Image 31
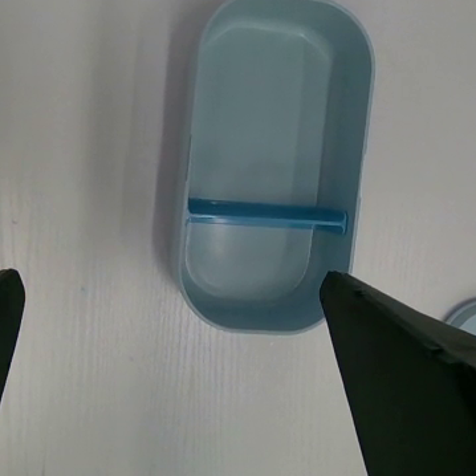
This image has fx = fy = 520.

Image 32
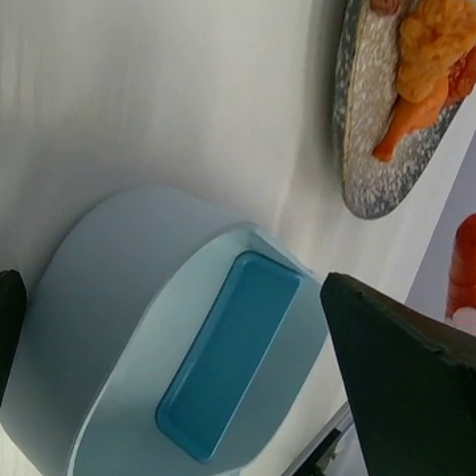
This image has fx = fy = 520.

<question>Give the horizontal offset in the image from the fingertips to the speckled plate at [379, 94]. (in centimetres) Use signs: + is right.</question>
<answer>11.5</answer>
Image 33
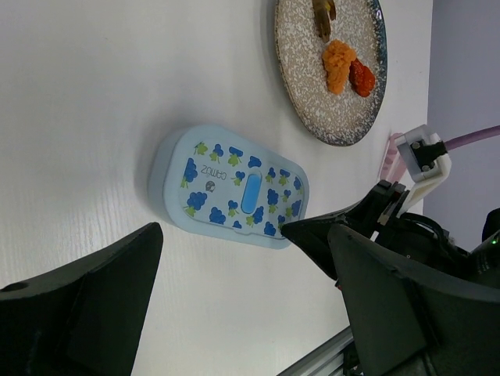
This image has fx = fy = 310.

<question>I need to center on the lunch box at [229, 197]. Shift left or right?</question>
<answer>left</answer>
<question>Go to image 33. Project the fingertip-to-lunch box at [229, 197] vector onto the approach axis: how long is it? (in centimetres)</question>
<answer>10.5</answer>
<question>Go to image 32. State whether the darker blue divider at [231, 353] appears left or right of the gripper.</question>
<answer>right</answer>
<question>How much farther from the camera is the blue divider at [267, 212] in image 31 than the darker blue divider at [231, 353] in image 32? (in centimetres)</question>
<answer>7.8</answer>
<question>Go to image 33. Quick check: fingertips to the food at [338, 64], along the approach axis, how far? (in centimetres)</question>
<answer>31.6</answer>
